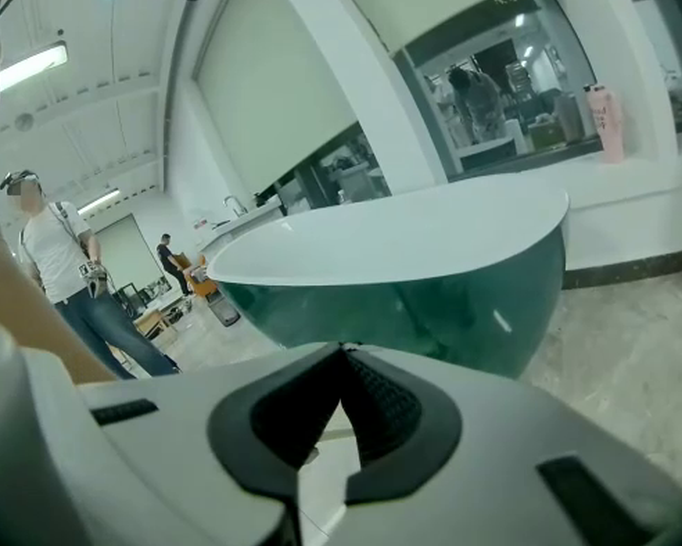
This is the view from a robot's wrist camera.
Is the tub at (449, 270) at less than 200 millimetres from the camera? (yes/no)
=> no
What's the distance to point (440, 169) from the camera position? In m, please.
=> Looks like 0.778 metres.
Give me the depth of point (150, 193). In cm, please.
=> Around 373.9 centimetres.
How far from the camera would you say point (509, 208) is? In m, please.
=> About 0.469 metres from the camera.
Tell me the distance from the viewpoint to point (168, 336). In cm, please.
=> Somewhere near 242.0 centimetres.
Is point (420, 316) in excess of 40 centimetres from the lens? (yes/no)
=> no
